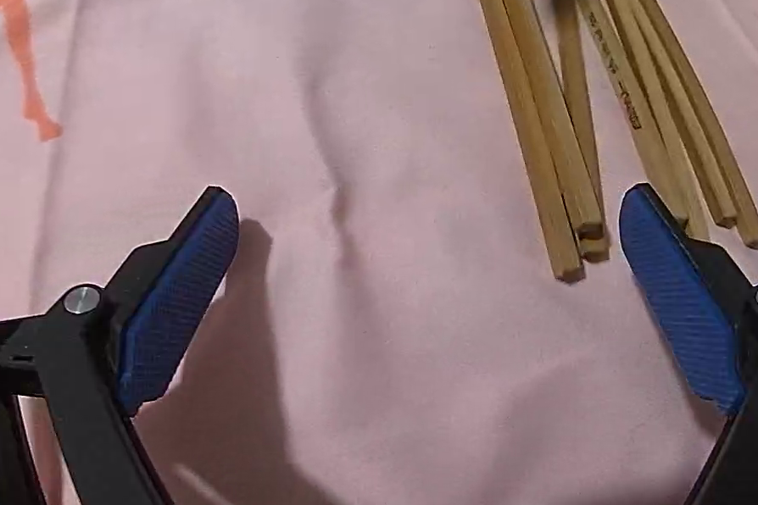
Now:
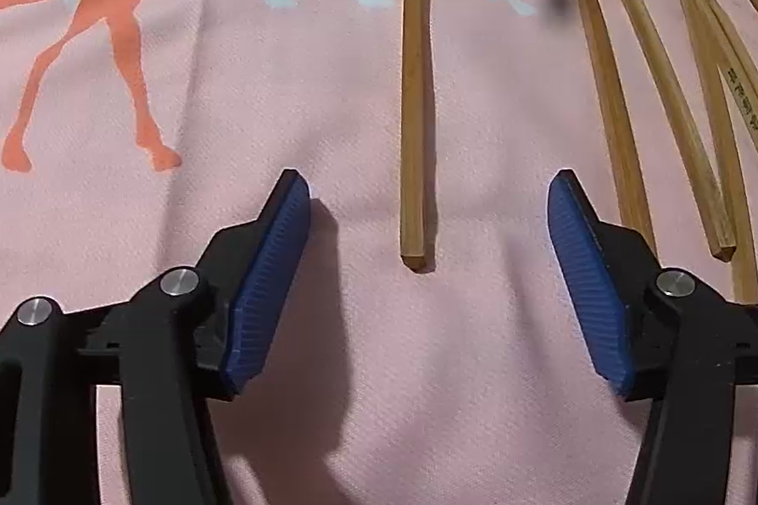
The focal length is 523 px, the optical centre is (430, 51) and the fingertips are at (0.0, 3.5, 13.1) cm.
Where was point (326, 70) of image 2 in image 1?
[186, 35]
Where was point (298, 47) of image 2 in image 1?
[164, 16]
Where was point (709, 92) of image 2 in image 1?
[562, 37]
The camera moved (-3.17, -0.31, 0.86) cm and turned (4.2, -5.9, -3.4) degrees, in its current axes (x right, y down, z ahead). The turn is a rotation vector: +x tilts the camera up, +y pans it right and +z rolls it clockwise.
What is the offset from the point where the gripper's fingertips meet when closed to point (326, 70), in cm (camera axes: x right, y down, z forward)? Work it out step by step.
Match in image 1: (186, 35)
Lens distortion: too large to triangulate
Depth ~ 15.5 cm
Right of the camera = (x - centre x) * depth / focal length = (326 - 430) * 15.5 / 523 = -3.1 cm
Down from the camera = (y - centre y) * depth / focal length = (70 - 51) * 15.5 / 523 = 0.6 cm
Offset = (right, down, depth) - fingertips = (-3.1, 0.6, 15.5) - (0.0, 3.5, 13.1) = (-3.1, -2.9, 2.4) cm
Is that point where the fingertips would close? no
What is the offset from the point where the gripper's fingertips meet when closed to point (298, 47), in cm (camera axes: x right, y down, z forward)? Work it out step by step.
Match in image 1: (164, 16)
Lens distortion: too large to triangulate
Depth ~ 16.1 cm
Right of the camera = (x - centre x) * depth / focal length = (298 - 430) * 16.1 / 523 = -4.1 cm
Down from the camera = (y - centre y) * depth / focal length = (47 - 51) * 16.1 / 523 = -0.1 cm
Offset = (right, down, depth) - fingertips = (-4.1, -0.1, 16.1) - (0.0, 3.5, 13.1) = (-4.1, -3.6, 3.0) cm
Is that point where the fingertips would close? no
